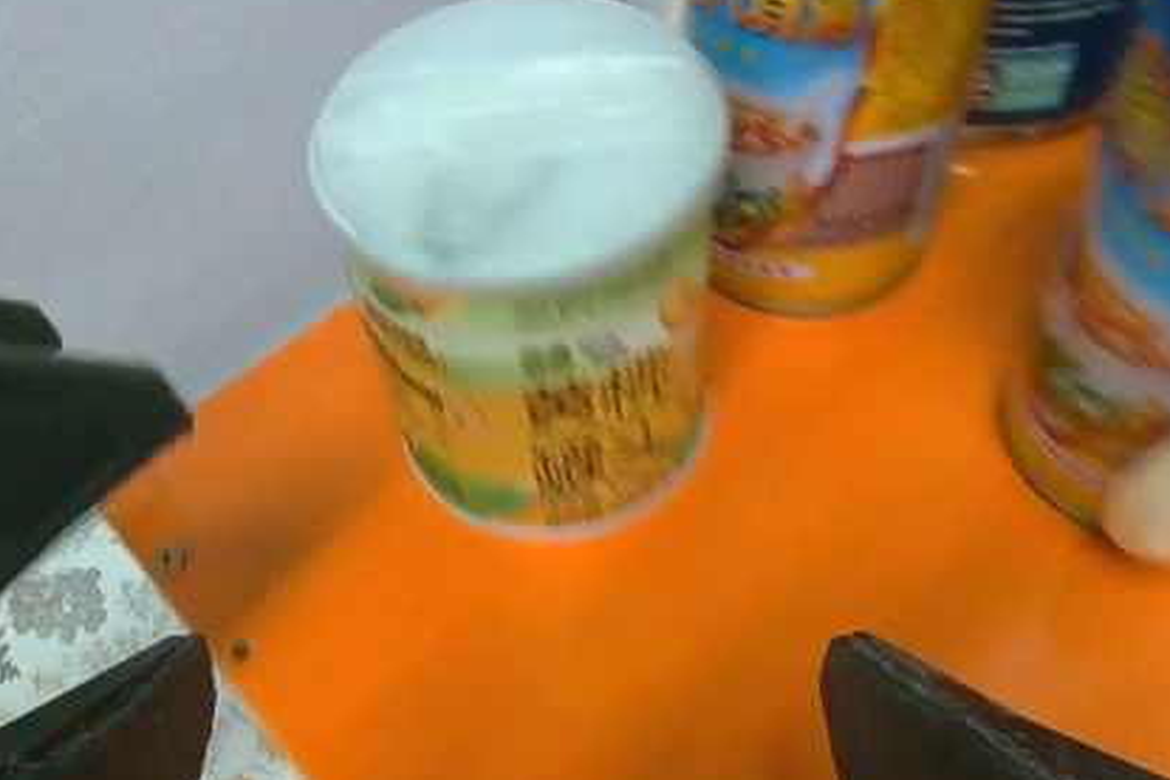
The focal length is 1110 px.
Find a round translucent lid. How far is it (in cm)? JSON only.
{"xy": [518, 142], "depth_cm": 19.0}
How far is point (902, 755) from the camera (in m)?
0.12
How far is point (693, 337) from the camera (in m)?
0.22
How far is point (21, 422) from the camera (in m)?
0.16
